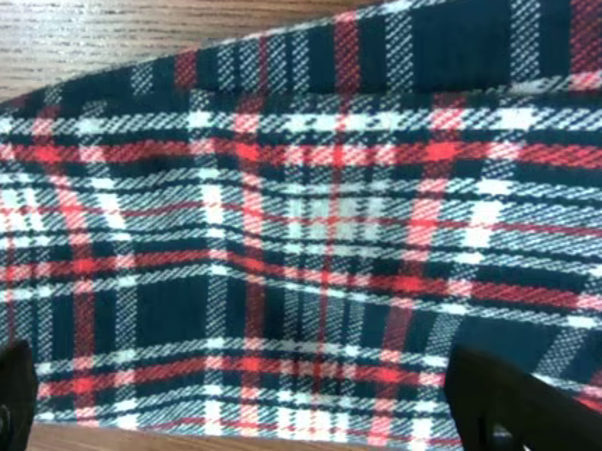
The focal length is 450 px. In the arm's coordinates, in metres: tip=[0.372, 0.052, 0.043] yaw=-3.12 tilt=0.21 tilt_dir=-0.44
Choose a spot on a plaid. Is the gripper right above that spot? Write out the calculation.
Plaid: pixel (303, 201)
Going straight down, the gripper lands at: (280, 261)
Error right in the image ≈ 0.006 m
Error up in the image ≈ 0.021 m
Image right, in the arm's axes = (cos(yaw), sin(yaw)) = (cos(-3.12), sin(-3.12)) = (-1.000, -0.022)
Image up, in the arm's axes = (-sin(yaw), cos(yaw)) = (0.022, -1.000)
Move = error right × image right + error up × image up = 0.006 × (-1.000, -0.022) + 0.021 × (0.022, -1.000) = (-0.006, -0.021) m
Target = tip + move = (0.372, 0.052) + (-0.006, -0.021) = (0.366, 0.031) m
Distance to move = √((-0.006)² + (-0.021)²) = 0.022 m
Lined up (within 0.02 m)? 0.022 ≥ 0.02, so no
